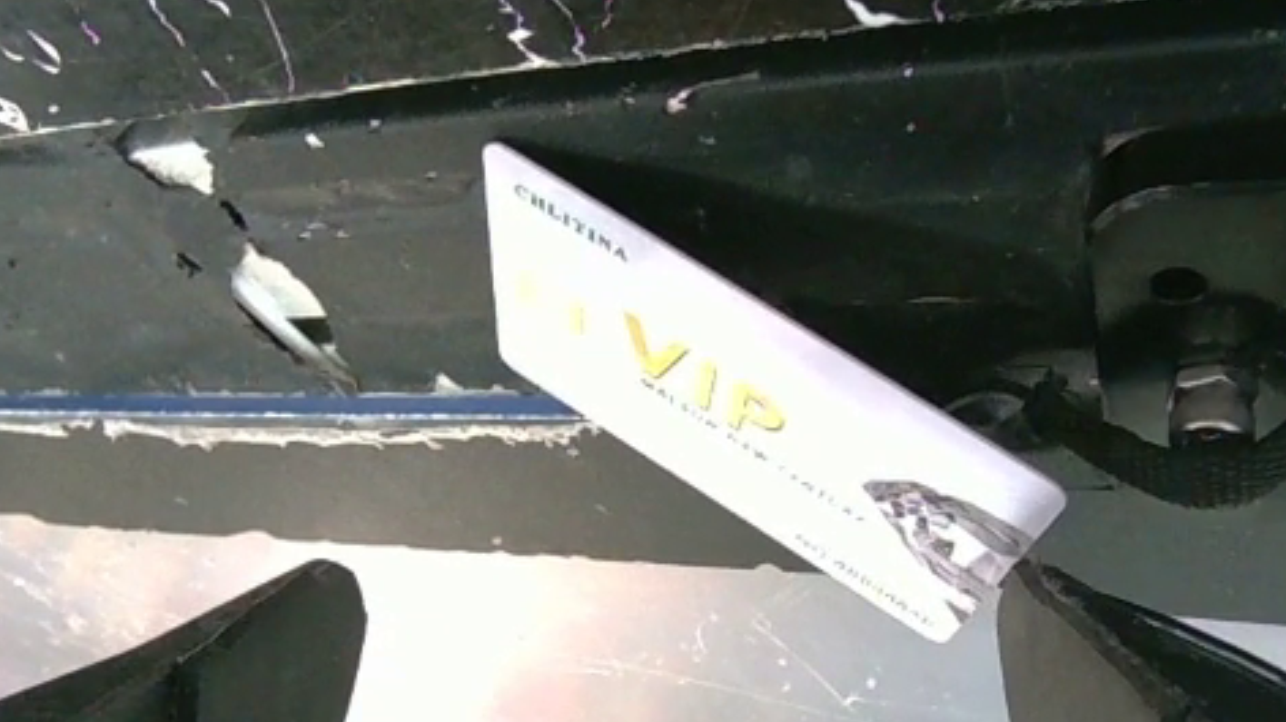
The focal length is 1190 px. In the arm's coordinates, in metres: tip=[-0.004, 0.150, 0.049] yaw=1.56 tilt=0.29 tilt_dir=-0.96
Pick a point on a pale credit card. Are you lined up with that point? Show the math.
Pale credit card: at (832, 459)
Going straight down, the gripper lands at: (725, 401)
Offset right in the image: about 0.016 m
Offset up in the image: about 0.000 m
Image right, in the arm's axes = (cos(yaw), sin(yaw)) = (cos(1.56), sin(1.56)) = (0.011, 1.000)
Image up, in the arm's axes = (-sin(yaw), cos(yaw)) = (-1.000, 0.011)
Move = offset right * image right + offset up * image up = 0.016 * (0.011, 1.000) + 0.000 * (-1.000, 0.011) = (0.000, 0.016) m
Target = tip + move = (-0.004, 0.150) + (0.000, 0.016) = (-0.004, 0.166) m
Length of the move = sqrt(0.000^2 + 0.016^2) = 0.016 m
Lined up (within 0.02 m)? 0.016 < 0.02, so yes
